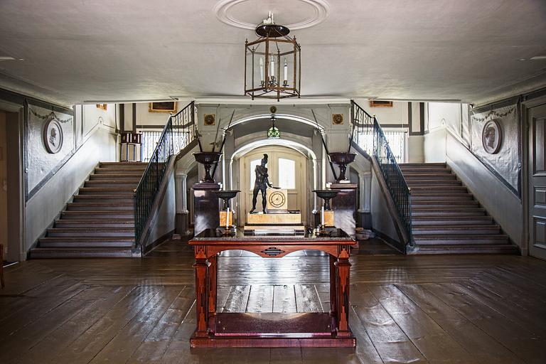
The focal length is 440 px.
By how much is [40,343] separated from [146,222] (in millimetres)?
5018

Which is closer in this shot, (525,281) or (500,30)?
(500,30)

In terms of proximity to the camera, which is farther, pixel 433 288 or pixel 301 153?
pixel 301 153

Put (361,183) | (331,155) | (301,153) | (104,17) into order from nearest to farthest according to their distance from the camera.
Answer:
(104,17), (331,155), (361,183), (301,153)

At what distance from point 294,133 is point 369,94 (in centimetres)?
402

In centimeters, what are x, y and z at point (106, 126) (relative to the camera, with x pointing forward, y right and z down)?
(1179, -444, -149)

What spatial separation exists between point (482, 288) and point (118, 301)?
14.4 feet

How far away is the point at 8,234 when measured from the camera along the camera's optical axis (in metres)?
7.60

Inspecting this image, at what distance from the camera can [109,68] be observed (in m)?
6.45

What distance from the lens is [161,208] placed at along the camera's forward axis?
9789 mm

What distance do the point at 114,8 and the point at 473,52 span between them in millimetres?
4321

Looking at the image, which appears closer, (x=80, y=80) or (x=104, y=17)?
(x=104, y=17)

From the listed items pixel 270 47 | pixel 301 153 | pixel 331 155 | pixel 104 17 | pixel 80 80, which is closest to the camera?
pixel 104 17

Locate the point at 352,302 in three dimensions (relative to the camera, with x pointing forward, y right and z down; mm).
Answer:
(4949, 886, 1346)

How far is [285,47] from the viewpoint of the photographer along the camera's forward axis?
555cm

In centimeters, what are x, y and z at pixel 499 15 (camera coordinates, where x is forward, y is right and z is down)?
(436, 223, -163)

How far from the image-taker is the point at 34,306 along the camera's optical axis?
4.82 metres

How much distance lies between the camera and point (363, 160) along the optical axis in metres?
11.1

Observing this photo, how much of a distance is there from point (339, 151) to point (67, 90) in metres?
5.51

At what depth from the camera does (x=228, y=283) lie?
5.95m

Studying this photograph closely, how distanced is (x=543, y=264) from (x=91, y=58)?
7.49 m

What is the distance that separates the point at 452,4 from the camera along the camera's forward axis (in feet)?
13.3

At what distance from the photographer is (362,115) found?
12.2m
